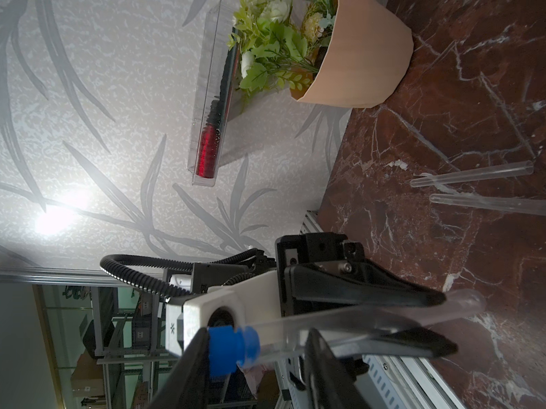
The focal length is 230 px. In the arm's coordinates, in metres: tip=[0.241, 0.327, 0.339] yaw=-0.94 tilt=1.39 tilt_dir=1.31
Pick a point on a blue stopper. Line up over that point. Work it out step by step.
Blue stopper: at (233, 345)
Spot straight below the gripper: (284, 336)
Offset right in the image ≈ 0.005 m (measured parallel to the ground, though from here the point appears left of the landing spot)
Offset up in the image ≈ -0.002 m
Image right, in the arm's axes = (cos(yaw), sin(yaw)) = (cos(-0.94), sin(-0.94)) = (0.590, -0.808)
Image up, in the arm's axes = (-sin(yaw), cos(yaw)) = (0.808, 0.590)
Move = offset right × image right + offset up × image up = 0.005 × (0.590, -0.808) + (-0.002) × (0.808, 0.590) = (0.001, -0.005) m
Goal = tip + move = (0.241, 0.327) + (0.001, -0.005) = (0.242, 0.322) m
Distance to move = √(0.001² + (-0.005)²) = 0.005 m
Lined up before the move (within 0.02 m)? 0.005 < 0.02, so yes
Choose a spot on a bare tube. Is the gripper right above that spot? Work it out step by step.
Bare tube: at (521, 168)
Spot straight below the gripper: (284, 336)
Offset right in the image ≈ -0.030 m (measured parallel to the ground, though from here the point appears right of the landing spot)
Offset up in the image ≈ 0.156 m
Image right, in the arm's axes = (cos(yaw), sin(yaw)) = (cos(-0.94), sin(-0.94)) = (0.590, -0.808)
Image up, in the arm's axes = (-sin(yaw), cos(yaw)) = (0.808, 0.590)
Move = offset right × image right + offset up × image up = -0.030 × (0.590, -0.808) + 0.156 × (0.808, 0.590) = (0.108, 0.116) m
Goal = tip + move = (0.241, 0.327) + (0.108, 0.116) = (0.349, 0.443) m
Distance to move = √(0.108² + 0.116²) = 0.158 m
Lined up (within 0.02 m)? 0.158 ≥ 0.02, so no
